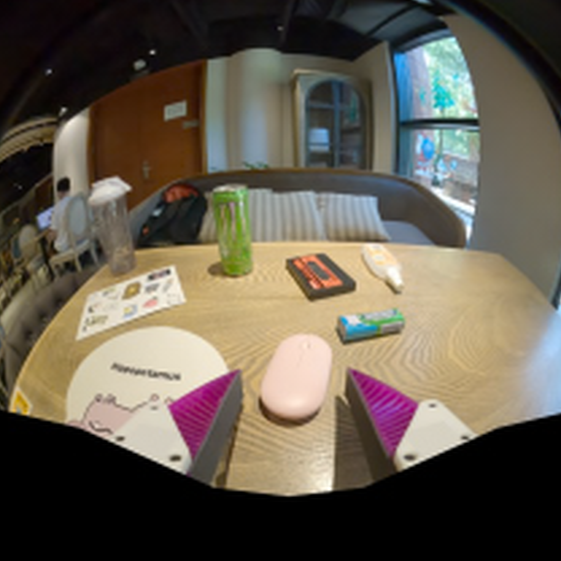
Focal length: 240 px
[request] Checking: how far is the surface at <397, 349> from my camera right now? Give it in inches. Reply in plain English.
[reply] In this image, the depth of the surface at <397, 349> is roughly 9.7 in.
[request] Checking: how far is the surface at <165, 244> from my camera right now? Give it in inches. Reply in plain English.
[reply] In this image, the depth of the surface at <165, 244> is roughly 43.5 in.
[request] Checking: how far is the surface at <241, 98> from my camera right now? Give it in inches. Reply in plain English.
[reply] In this image, the depth of the surface at <241, 98> is roughly 83.3 in.
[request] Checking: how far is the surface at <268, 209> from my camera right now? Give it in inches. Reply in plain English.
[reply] In this image, the depth of the surface at <268, 209> is roughly 46.0 in.
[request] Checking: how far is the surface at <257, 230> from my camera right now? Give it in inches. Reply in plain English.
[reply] In this image, the depth of the surface at <257, 230> is roughly 43.1 in.
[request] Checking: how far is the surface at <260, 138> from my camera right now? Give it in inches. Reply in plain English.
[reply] In this image, the depth of the surface at <260, 138> is roughly 93.8 in.
